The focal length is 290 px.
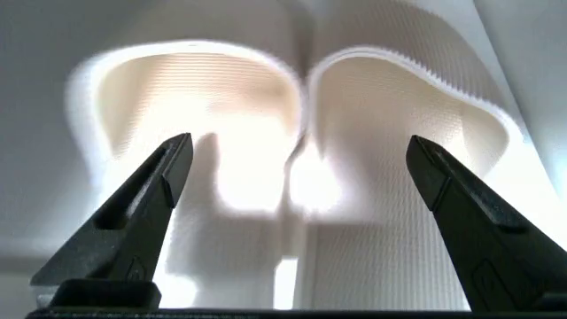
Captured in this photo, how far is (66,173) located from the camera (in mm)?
146

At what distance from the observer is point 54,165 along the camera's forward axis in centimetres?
14.7

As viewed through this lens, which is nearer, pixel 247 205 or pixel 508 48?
pixel 247 205

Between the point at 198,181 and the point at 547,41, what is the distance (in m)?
0.208

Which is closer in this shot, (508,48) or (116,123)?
(116,123)

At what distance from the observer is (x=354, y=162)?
147mm

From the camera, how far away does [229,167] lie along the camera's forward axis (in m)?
0.145

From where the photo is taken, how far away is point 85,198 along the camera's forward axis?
143 mm

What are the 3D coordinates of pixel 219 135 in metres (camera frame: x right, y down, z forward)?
(-0.031, -0.012, 0.147)

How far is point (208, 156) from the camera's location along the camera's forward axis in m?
0.144

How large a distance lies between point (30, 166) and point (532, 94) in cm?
27.7

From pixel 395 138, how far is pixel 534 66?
10.3 centimetres

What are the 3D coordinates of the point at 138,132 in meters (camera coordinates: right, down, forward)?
(-0.069, -0.013, 0.141)

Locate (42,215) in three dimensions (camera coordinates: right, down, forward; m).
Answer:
(-0.112, 0.027, 0.137)

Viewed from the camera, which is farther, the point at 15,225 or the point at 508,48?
the point at 508,48

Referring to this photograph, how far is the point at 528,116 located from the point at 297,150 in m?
0.142

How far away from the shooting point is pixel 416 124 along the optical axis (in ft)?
0.500

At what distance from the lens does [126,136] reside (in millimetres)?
139

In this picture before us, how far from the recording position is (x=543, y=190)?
156 millimetres

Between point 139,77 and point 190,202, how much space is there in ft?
0.207
